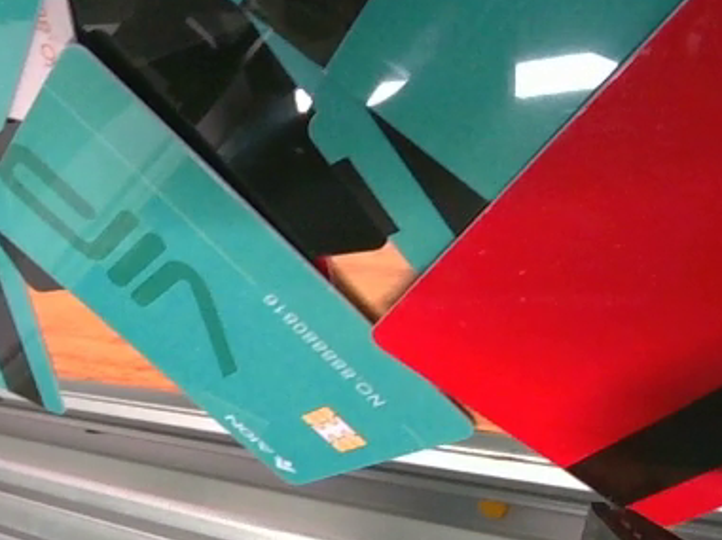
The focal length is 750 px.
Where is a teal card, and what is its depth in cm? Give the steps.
Position in the image: (97, 194)
Edge pixels: (24, 124), (376, 463)
Span in pixels = √((376 − 24)² + (463 − 124)²) = 489 px
True span ≈ 8.5 cm
Distance = focal length × true span ÷ span in pixels = 750 × 8.5 ÷ 489 = 13.0 cm
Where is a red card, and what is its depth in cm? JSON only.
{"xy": [660, 309], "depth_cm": 8.7}
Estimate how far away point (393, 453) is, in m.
0.133
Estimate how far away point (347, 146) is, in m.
0.094
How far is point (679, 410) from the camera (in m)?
0.095
